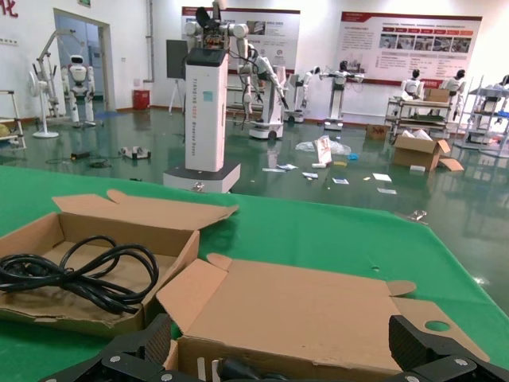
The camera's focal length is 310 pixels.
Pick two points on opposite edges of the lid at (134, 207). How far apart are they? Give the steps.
Real span ≈ 30.8 cm
Opposite edges: (54, 197), (221, 219)
Span in pixels = √((221 − 54)² + (219 − 197)²) = 168 px
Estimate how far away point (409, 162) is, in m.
4.51
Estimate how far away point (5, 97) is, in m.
4.19
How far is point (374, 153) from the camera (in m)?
5.12
